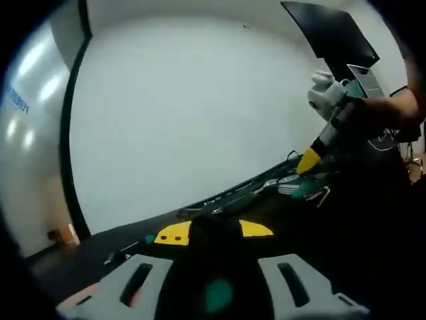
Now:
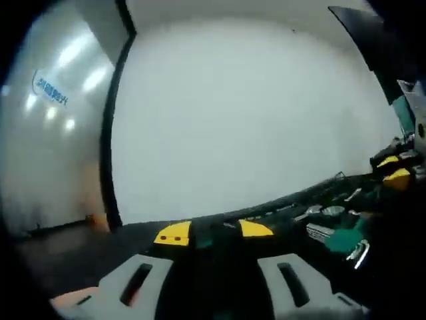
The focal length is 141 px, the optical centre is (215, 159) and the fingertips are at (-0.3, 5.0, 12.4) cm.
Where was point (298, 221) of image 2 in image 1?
[257, 194]
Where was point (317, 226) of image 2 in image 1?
[285, 185]
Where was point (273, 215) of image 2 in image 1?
[233, 194]
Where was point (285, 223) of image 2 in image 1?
[247, 197]
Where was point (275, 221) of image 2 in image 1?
[236, 197]
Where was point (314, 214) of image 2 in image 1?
[271, 185]
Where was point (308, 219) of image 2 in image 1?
[266, 190]
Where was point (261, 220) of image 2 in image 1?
[222, 200]
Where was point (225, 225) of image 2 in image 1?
[189, 210]
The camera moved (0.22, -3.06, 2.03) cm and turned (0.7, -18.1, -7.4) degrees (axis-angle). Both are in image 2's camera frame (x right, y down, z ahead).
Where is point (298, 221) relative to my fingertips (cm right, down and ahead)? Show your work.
Match in image 1: (257, 194)
Lens distortion: too large to triangulate
Depth by eye ~ 23.2 cm
Right of the camera ~ 17.0 cm
Down from the camera ~ 12.5 cm
From the fingertips = (right, down, depth) - fingertips = (17.0, 12.5, 23.2) - (-0.3, 5.0, 12.4) = (17.3, 7.5, 10.8) cm
Between the fingers? no
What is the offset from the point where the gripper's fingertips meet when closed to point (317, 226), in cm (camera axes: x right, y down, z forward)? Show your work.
Match in image 1: (285, 185)
Lens distortion: too large to triangulate
Depth by eye ~ 16.6 cm
Right of the camera ~ 16.7 cm
Down from the camera ~ 10.9 cm
From the fingertips = (right, down, depth) - fingertips = (16.7, 10.9, 16.6) - (-0.3, 5.0, 12.4) = (17.0, 5.9, 4.2) cm
Between the fingers? no
